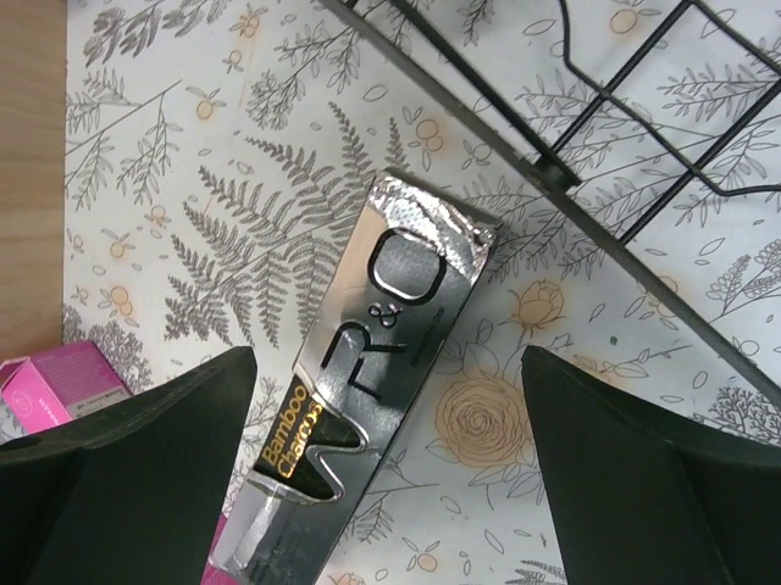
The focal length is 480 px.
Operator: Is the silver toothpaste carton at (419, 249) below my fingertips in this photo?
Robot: No.
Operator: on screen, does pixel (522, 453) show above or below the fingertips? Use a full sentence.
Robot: Pixel (522, 453) appears below the fingertips in the photo.
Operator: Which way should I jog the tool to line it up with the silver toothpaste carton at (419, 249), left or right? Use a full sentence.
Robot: To line up with the silver toothpaste carton at (419, 249), the gripper must shift right.
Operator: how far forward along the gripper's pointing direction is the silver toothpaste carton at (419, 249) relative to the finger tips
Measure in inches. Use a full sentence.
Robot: The forward distance from the fingertips along the gripper's pointing direction to the silver toothpaste carton at (419, 249) is 1.3 inches.
